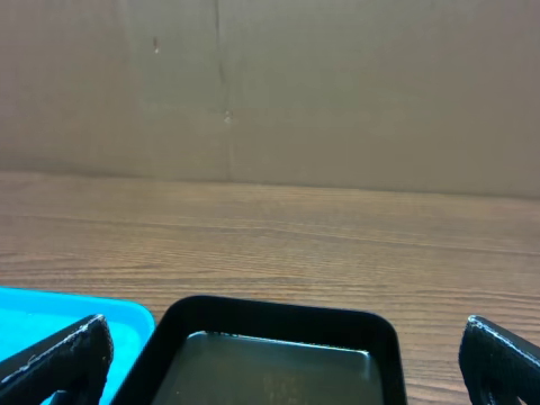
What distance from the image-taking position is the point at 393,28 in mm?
499

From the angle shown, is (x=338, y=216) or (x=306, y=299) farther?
(x=338, y=216)

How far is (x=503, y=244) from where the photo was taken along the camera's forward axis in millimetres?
456

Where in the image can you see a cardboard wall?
(287,90)

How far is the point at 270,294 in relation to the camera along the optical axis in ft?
1.257

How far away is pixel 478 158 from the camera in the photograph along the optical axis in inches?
22.07

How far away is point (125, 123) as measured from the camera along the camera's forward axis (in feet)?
2.072

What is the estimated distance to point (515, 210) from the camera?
538 millimetres

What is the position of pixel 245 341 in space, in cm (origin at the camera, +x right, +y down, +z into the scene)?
(-2.1, 12.3, 32.3)

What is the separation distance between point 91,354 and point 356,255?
1.257 ft

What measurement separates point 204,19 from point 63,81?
26.8 centimetres

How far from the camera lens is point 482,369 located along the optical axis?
0.272 feet

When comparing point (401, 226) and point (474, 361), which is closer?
point (474, 361)

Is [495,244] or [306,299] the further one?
[495,244]

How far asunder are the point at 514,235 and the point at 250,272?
35.8 centimetres

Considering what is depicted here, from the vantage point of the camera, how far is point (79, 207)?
0.574m

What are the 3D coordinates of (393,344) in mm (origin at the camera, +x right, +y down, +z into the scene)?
(94, 108, 272)

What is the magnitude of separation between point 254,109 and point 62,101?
335mm
